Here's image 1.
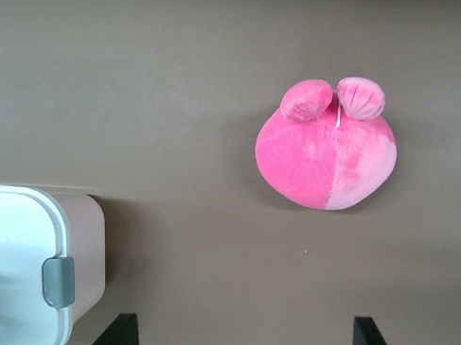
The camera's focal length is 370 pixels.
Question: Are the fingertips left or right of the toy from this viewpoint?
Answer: left

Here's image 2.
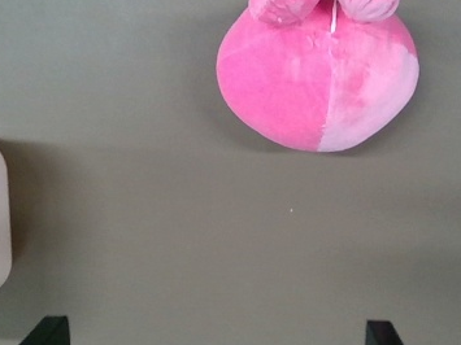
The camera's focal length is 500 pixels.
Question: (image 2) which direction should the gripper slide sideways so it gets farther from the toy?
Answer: left

